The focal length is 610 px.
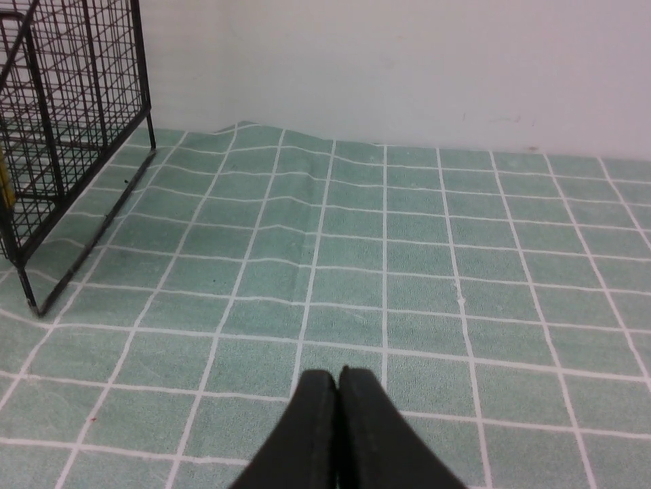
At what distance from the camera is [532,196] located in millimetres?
517

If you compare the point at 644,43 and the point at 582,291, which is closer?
the point at 582,291

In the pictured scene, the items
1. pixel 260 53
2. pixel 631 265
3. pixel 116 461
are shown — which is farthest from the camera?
pixel 260 53

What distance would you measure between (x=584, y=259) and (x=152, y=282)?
301 millimetres

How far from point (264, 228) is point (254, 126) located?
6.46 inches

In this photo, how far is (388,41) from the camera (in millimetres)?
540

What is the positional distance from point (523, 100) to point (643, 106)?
4.17 inches

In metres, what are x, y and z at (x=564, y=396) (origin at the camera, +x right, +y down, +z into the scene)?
(0.129, 0.082, 0.333)

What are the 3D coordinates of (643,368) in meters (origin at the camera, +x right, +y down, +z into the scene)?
(0.182, 0.071, 0.354)

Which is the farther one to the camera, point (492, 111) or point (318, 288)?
point (492, 111)

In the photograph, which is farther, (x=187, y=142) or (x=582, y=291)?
(x=187, y=142)

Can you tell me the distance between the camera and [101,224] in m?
0.455

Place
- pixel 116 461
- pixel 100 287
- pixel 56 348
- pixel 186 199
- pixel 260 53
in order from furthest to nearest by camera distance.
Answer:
pixel 260 53 → pixel 186 199 → pixel 100 287 → pixel 56 348 → pixel 116 461

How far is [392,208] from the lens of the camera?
1.621ft

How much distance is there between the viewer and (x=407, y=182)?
53.3 cm

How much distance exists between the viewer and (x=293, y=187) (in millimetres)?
508

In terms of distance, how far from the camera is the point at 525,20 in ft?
1.712

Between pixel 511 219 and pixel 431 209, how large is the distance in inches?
2.45

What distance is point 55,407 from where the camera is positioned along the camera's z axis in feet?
1.030

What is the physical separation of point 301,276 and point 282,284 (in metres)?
0.016

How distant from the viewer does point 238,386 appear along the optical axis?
0.330 metres

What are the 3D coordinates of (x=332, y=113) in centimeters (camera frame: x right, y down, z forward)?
(0.7, -12.3, 58.3)

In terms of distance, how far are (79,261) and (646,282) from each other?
386mm
